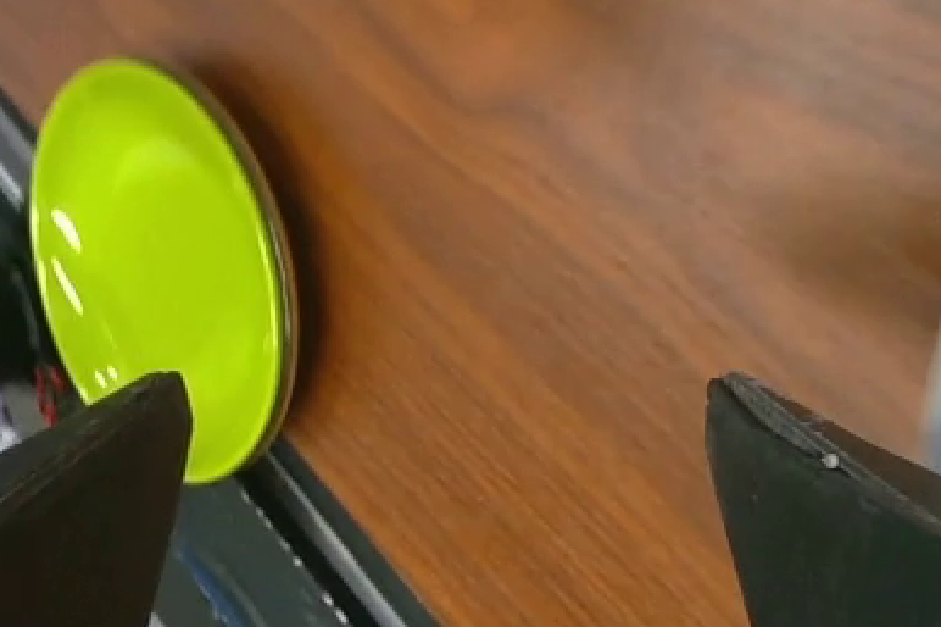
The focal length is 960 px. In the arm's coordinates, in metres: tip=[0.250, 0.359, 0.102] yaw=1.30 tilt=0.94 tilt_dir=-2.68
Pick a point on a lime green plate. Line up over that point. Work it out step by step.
Lime green plate: at (157, 242)
Going straight down, the gripper lands at: (721, 287)
Gap right in the picture ≈ -0.223 m
Gap up in the picture ≈ -0.017 m (measured in the arm's xy plane; from this camera angle, the point appears above the landing spot)
Picture right, in the arm's axes = (cos(yaw), sin(yaw)) = (cos(1.30), sin(1.30)) = (0.267, 0.964)
Picture up, in the arm's axes = (-sin(yaw), cos(yaw)) = (-0.964, 0.267)
Move = gap right × picture right + gap up × picture up = -0.223 × (0.267, 0.964) + (-0.017) × (-0.964, 0.267) = (-0.043, -0.220) m
Goal = tip + move = (0.250, 0.359) + (-0.043, -0.220) = (0.207, 0.139) m
Distance to move = √((-0.043)² + (-0.220)²) = 0.224 m
Lined up before moving (within 0.02 m)? 0.224 ≥ 0.02, so no
